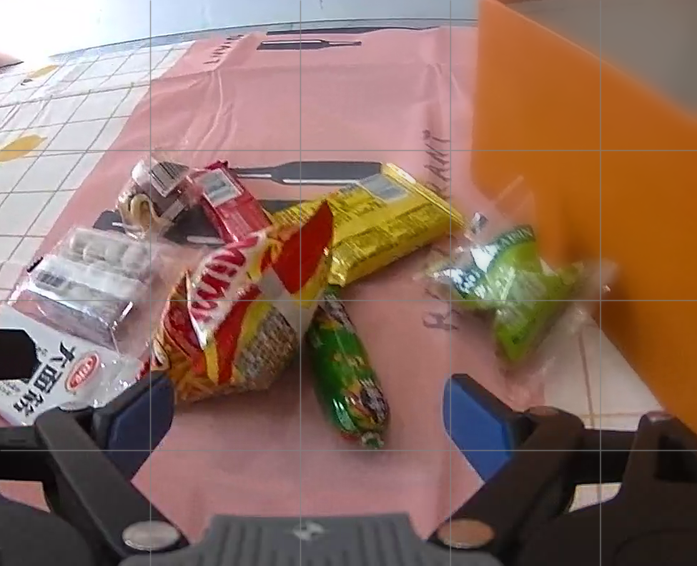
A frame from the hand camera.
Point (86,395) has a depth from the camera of 22.0 cm.
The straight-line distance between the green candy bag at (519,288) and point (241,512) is 14.0 cm.
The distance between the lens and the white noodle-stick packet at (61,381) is 22.4 cm.
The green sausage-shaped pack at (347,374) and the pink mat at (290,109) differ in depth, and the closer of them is the green sausage-shaped pack.
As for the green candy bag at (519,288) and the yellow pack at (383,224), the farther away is the yellow pack.
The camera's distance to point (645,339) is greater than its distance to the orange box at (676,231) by 3.6 cm.
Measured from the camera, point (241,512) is 19.1 cm away.
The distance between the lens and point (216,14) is 158.3 cm.
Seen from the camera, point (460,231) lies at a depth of 28.8 cm.
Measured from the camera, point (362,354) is 21.9 cm away.
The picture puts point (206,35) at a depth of 164.0 cm.
